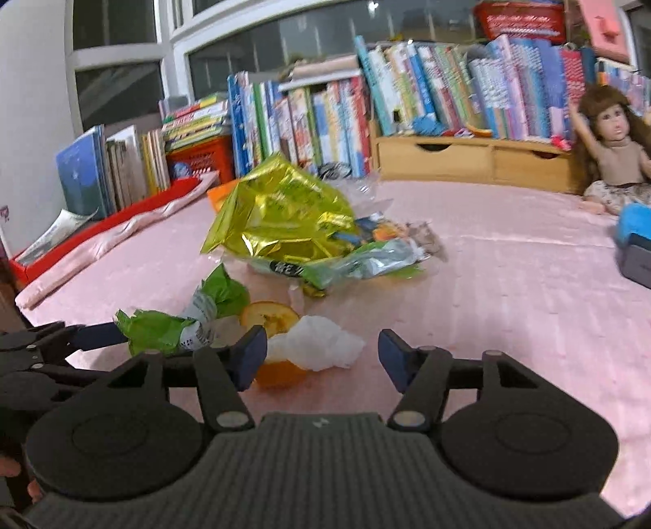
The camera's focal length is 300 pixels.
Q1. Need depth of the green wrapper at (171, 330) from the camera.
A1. 198 mm

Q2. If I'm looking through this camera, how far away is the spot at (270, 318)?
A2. 192 mm

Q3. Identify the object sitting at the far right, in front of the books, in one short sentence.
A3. It is a doll with long brown hair.

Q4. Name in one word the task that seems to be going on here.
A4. Cleaning

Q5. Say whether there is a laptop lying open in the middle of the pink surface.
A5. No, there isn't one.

